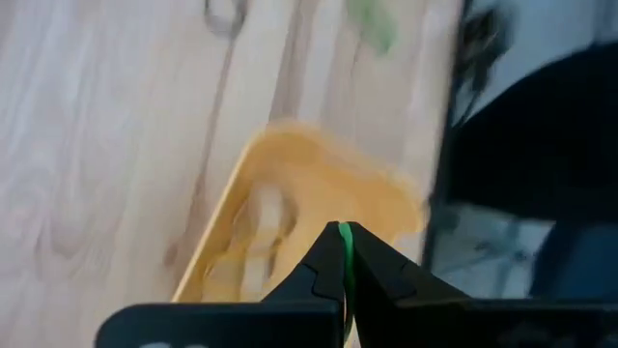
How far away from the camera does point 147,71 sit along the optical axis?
24.3 centimetres

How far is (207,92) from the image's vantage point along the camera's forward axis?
0.849ft

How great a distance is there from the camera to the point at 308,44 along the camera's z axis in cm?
29.0

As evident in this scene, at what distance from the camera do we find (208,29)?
0.26 meters

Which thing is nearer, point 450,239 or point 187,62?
point 187,62

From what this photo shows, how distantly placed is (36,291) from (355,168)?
0.805 ft

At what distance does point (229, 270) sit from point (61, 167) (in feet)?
0.47

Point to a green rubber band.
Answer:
(347, 236)

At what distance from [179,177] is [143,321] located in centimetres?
23.4

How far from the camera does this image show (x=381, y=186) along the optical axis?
24.5cm

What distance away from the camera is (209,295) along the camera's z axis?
0.25 m

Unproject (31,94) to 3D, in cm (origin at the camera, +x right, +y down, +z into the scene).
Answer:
(-19.7, -5.8, 21.7)

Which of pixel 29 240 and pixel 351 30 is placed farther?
pixel 351 30

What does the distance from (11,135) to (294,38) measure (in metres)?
0.23

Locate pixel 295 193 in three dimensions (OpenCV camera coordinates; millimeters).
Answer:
(-14, 15, 280)

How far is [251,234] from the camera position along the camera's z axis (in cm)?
26.3

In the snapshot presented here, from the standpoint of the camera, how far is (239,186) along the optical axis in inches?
10.10

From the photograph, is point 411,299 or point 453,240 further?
point 453,240
